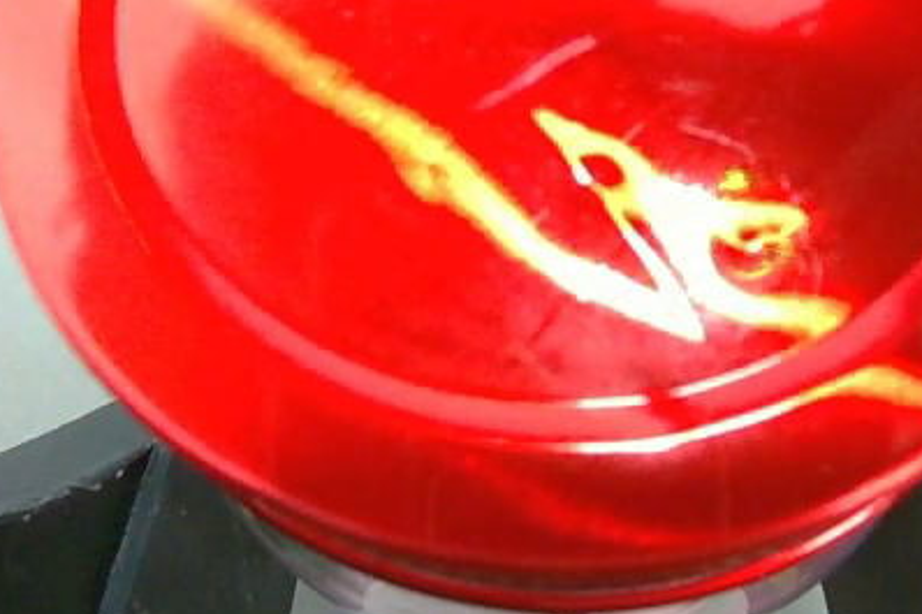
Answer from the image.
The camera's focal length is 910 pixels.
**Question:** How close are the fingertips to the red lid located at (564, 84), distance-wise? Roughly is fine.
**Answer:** Approximately 10 cm.

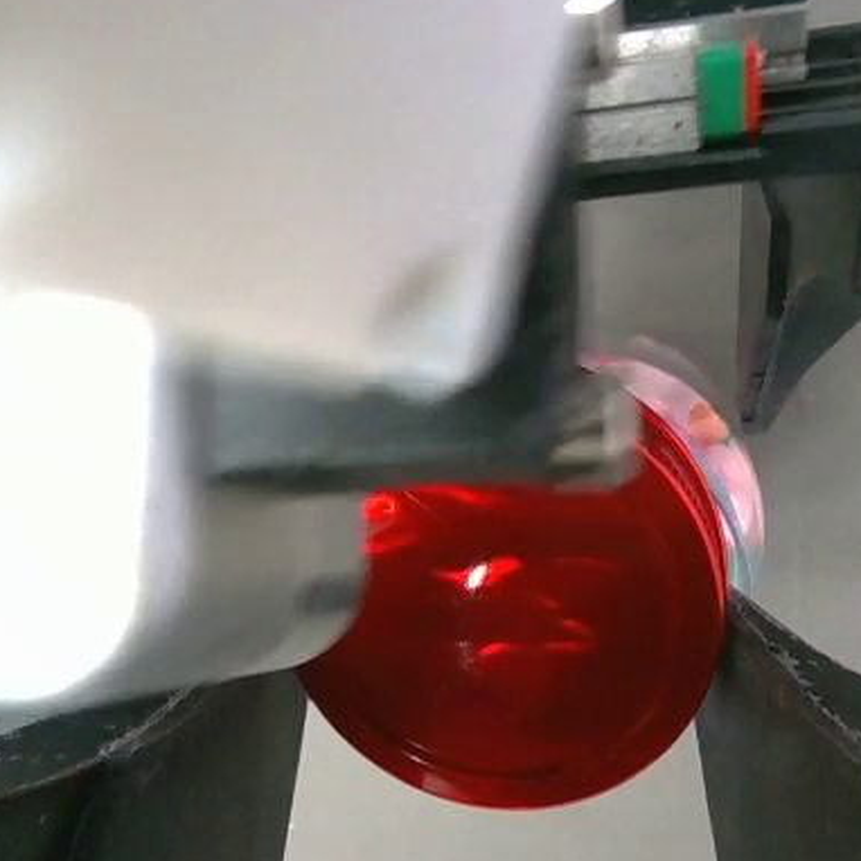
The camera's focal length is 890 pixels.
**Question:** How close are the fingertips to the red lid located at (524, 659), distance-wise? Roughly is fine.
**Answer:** Approximately 3 cm.

